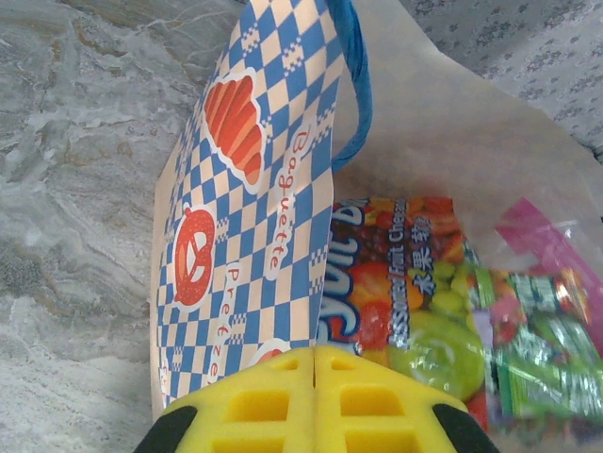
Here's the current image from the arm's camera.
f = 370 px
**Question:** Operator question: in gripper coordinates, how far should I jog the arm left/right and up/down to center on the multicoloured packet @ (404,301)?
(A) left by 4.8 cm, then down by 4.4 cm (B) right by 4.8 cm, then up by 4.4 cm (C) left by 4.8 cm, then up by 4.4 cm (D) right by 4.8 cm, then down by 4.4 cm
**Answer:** D

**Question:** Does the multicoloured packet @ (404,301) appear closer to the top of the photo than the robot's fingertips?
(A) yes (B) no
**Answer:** A

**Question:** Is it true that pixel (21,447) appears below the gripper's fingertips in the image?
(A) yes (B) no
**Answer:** A

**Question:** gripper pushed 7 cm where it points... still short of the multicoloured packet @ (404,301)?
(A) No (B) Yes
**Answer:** B

